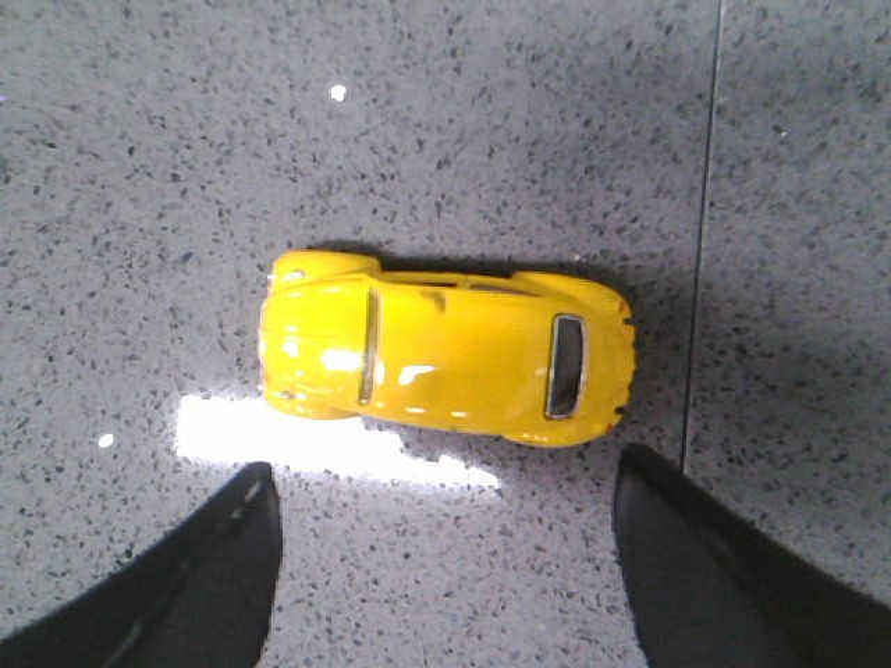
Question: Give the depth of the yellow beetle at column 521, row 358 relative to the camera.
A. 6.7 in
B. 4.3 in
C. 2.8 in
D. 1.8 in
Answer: A

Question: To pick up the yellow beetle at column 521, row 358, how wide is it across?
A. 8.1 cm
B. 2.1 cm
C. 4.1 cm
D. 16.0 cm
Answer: C

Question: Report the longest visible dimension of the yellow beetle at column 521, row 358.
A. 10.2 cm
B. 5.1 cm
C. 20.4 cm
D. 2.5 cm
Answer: A

